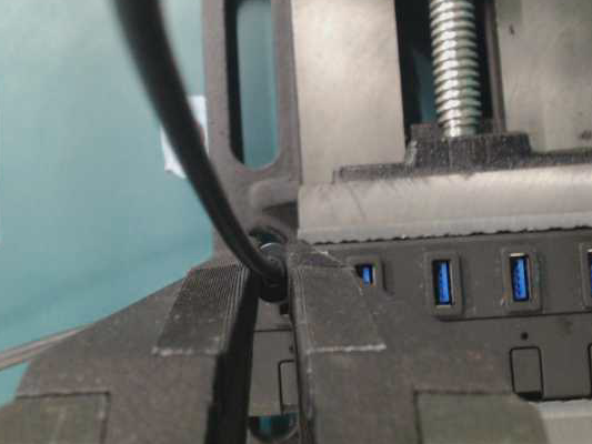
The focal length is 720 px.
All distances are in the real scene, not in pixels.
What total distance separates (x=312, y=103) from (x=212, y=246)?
2.43 inches

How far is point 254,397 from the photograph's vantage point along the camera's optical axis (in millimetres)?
191

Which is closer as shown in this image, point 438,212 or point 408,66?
point 438,212

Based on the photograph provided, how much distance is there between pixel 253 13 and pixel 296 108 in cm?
4.6

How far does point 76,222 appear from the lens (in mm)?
256

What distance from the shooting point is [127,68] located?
0.262 meters

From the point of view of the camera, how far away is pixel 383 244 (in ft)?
0.647

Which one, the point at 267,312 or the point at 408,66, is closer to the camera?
the point at 267,312

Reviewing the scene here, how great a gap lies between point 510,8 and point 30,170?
17.3 cm

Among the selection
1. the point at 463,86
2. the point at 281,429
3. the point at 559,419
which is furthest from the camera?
the point at 281,429

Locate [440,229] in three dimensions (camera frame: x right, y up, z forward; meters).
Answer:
(0.040, -0.002, 0.198)

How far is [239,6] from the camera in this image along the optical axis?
263 mm

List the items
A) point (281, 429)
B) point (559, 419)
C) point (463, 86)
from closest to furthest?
point (559, 419), point (463, 86), point (281, 429)

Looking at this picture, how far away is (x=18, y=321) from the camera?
0.831ft

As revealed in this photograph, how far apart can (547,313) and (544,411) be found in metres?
0.026

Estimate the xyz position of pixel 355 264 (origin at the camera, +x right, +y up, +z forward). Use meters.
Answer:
(0.016, -0.012, 0.196)

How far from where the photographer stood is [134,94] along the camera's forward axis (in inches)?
10.28

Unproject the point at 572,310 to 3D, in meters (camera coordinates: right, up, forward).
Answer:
(0.074, -0.024, 0.193)

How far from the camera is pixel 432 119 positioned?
9.99 inches

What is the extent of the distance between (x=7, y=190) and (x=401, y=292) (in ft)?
0.493

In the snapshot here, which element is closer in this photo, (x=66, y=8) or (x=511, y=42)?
(x=511, y=42)

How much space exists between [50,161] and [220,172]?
64 mm

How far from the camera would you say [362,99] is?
0.228m
